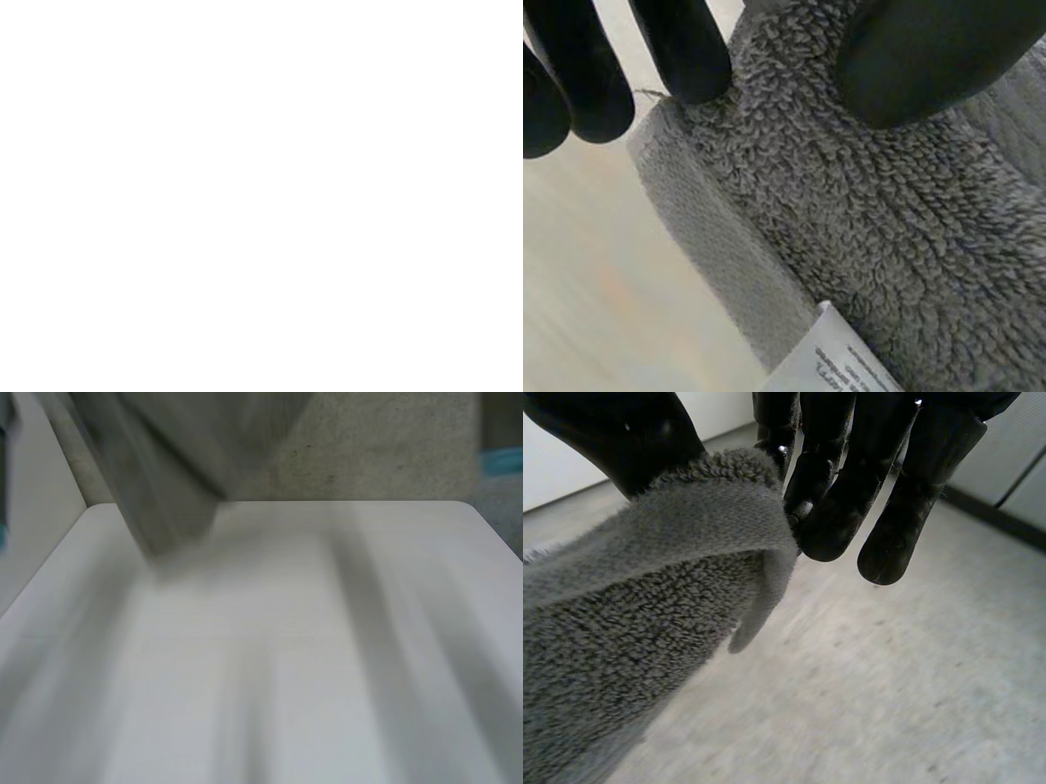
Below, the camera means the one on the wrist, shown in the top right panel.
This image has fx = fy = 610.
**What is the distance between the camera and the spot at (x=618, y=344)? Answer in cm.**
The spot at (x=618, y=344) has a depth from the camera of 58.1cm.

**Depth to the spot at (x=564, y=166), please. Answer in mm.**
The spot at (x=564, y=166) lies at roughly 627mm from the camera.

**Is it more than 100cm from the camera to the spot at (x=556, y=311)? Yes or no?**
No.

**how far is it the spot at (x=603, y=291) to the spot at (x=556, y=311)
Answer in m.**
Measured in 3D, the distance from the spot at (x=603, y=291) to the spot at (x=556, y=311) is 0.050m.

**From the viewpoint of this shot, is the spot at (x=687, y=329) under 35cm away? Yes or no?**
No.

